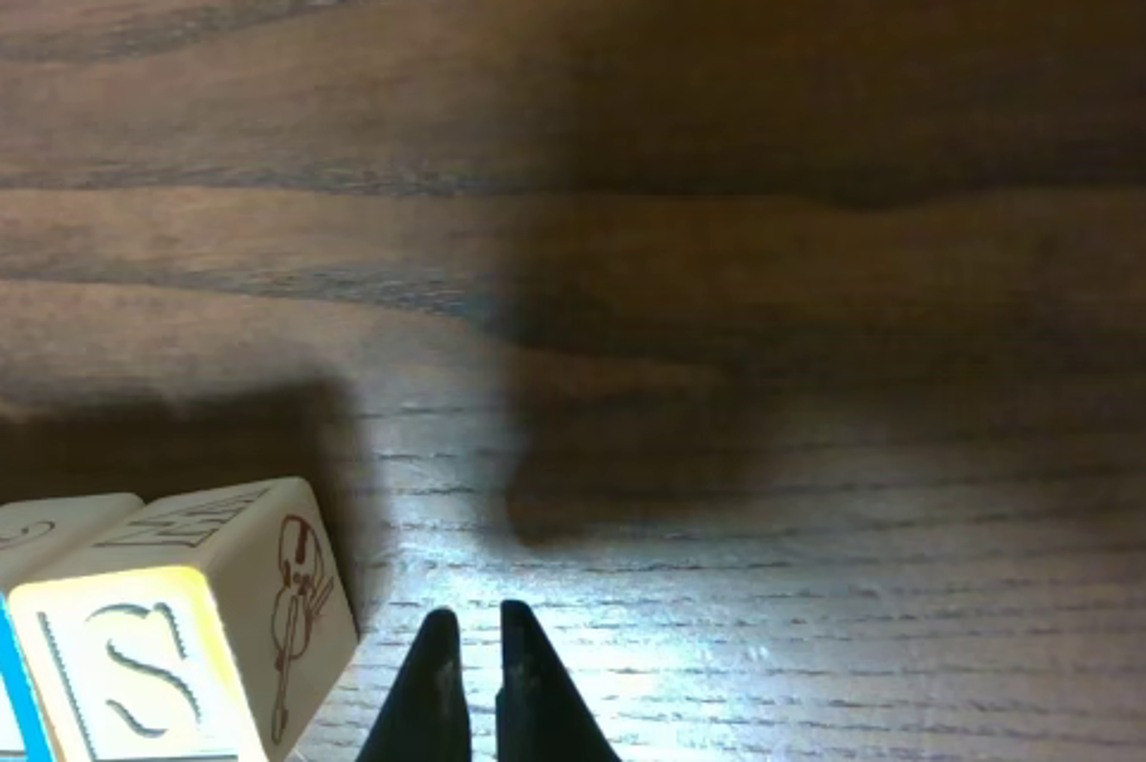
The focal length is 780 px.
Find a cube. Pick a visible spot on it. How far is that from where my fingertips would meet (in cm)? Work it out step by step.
Where the fingertips would meet: pixel (457, 675), depth ≈ 9.5 cm
Cube: pixel (184, 622), depth ≈ 9.0 cm
Forward = object depth - fingertip depth = 9.0 - 9.5 = -0.5 cm
Right of the fingertips ≈ -3.2 cm
Down from the fingertips ≈ -0.8 cm
Straight-line distance = √(forward² + right² + down²) = √((-0.5)² + (-3.2)² + (-0.8)²) = 3.3 cm
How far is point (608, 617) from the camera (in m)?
0.109
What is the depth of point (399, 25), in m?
0.098
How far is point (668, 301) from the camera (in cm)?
9.8
